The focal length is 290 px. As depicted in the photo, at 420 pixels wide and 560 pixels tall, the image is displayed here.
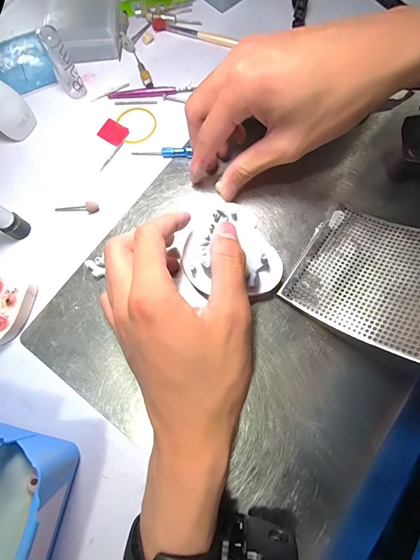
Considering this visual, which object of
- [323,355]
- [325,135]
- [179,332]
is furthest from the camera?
[323,355]

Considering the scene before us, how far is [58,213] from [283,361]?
0.760ft

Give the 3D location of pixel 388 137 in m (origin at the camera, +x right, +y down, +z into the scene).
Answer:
(0.160, -0.128, 0.259)

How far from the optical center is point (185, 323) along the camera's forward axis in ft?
0.52

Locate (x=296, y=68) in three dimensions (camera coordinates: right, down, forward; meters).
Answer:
(0.050, -0.121, 0.166)

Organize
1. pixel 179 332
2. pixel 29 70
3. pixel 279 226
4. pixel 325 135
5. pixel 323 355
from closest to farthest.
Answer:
pixel 179 332
pixel 325 135
pixel 323 355
pixel 279 226
pixel 29 70

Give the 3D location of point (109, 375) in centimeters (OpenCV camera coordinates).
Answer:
(-7.6, 7.3, 22.0)

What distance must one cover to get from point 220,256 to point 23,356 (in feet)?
0.59

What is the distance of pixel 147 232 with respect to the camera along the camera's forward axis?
0.579ft

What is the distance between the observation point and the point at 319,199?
0.25 m

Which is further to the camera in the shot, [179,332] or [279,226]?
[279,226]

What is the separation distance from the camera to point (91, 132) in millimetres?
285

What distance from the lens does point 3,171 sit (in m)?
0.28

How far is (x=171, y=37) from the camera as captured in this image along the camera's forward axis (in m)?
0.32

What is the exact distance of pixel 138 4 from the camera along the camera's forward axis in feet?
1.06

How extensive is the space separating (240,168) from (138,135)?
12.3 centimetres

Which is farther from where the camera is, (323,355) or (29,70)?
(29,70)

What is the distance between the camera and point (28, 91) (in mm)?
302

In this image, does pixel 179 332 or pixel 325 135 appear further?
pixel 325 135

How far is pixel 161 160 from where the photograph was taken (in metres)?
0.27

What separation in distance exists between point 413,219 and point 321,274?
3.81 inches

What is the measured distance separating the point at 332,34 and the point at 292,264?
14.5 centimetres
